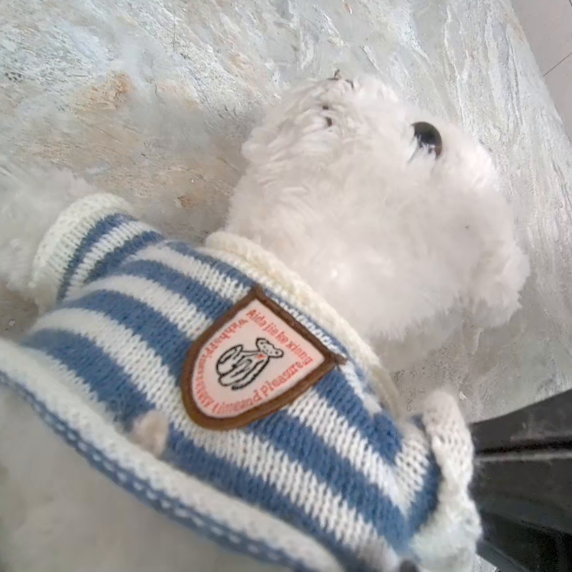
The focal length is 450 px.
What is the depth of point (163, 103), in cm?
24.2
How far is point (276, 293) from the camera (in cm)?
13.0
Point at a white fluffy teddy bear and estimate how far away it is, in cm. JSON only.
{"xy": [171, 452], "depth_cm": 10.2}
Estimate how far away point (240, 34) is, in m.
0.29
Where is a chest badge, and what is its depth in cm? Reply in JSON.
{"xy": [257, 357], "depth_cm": 11.5}
